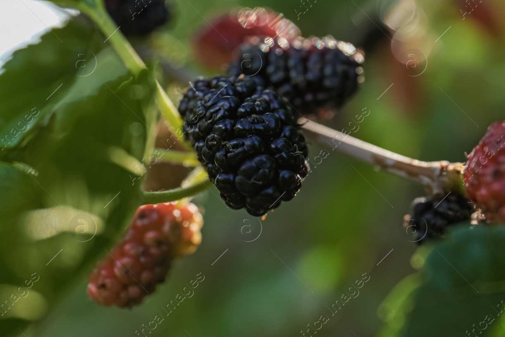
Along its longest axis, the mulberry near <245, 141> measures 21 mm.
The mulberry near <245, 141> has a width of 15 mm.
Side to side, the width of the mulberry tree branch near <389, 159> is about 3 mm.
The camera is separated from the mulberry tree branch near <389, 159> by 111 mm.
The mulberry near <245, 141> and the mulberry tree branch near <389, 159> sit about 22 mm from each other.
